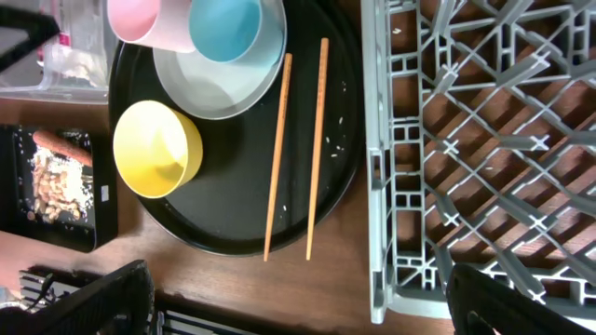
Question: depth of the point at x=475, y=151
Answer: It's 291mm away.

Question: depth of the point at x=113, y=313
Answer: It's 76mm away.

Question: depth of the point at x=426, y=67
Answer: It's 288mm away.

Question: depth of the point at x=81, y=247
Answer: It's 472mm away.

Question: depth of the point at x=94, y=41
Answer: It's 394mm away.

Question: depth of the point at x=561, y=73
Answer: It's 252mm away.

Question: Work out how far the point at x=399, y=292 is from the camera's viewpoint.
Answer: Looks like 305mm.

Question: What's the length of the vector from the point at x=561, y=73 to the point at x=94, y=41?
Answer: It comes to 515mm.

